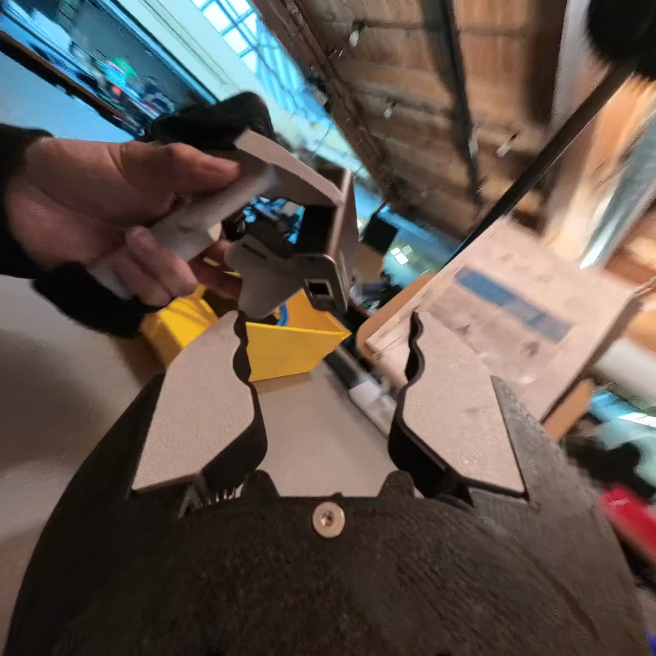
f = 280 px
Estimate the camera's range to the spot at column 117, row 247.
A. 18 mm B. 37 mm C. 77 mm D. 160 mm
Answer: D
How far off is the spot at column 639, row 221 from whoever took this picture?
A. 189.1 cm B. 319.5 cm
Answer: B
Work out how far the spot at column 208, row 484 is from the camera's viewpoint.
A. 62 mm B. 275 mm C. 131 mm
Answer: A
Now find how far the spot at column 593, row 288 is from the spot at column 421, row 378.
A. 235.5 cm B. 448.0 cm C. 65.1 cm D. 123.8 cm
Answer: C
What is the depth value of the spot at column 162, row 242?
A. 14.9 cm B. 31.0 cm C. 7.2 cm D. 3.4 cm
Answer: A
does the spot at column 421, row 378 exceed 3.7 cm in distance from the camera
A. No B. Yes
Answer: B
